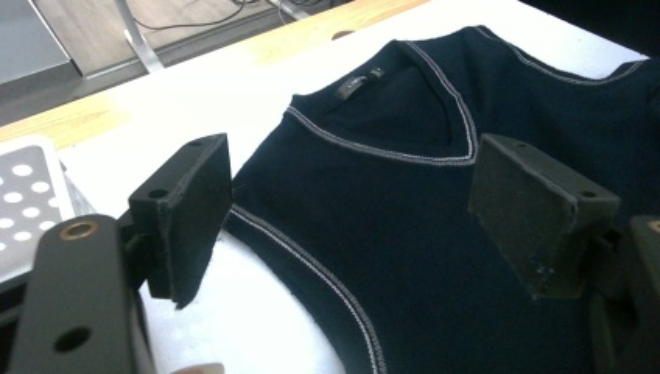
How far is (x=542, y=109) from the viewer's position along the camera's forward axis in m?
0.326

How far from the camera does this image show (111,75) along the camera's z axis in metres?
1.406

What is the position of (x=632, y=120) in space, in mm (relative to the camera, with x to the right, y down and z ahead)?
(281, -60, 309)

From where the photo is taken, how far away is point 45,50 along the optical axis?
1280 millimetres

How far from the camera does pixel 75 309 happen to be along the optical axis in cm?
5.2

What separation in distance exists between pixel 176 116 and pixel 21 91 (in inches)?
56.21

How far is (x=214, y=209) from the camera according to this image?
97mm

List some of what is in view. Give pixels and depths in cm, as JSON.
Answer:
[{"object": "collar label", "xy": [358, 80], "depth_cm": 36.2}]

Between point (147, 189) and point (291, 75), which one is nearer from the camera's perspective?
point (147, 189)

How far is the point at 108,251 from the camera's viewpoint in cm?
6.3

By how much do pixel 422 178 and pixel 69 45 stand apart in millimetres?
1884

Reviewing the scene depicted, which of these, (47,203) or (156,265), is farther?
(47,203)

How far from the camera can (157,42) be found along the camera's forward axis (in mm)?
1575

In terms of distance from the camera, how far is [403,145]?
0.307 m

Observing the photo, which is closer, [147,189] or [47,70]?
[147,189]

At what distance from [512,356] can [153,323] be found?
22.5cm

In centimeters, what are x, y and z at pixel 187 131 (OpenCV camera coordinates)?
(-13.5, -5.2, 32.3)

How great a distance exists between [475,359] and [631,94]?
31.0 centimetres
